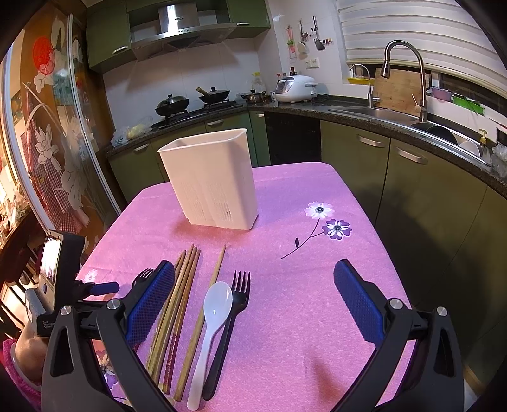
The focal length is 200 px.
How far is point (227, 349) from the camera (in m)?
0.173
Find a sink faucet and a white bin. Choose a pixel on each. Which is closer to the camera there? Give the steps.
Sink faucet: at (384, 72), depth ≈ 58.5 cm
White bin: at (208, 168), depth ≈ 27.1 cm
Compare the depths: 27.1 < 58.5
Closer to the camera: white bin
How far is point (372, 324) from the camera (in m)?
0.061
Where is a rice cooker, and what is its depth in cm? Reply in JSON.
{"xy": [293, 89], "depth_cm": 117.7}
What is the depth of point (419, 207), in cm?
50.8
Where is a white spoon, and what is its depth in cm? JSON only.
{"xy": [219, 295], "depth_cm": 22.1}
